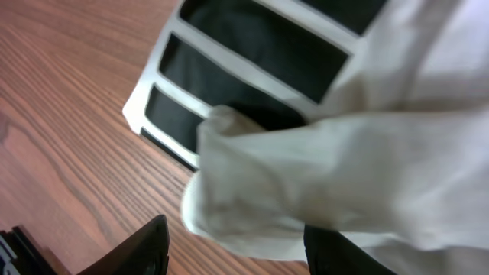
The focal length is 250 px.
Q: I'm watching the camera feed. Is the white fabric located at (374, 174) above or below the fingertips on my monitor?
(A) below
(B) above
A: B
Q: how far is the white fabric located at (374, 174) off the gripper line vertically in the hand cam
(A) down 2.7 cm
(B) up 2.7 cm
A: B
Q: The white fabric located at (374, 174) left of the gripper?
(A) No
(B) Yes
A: A
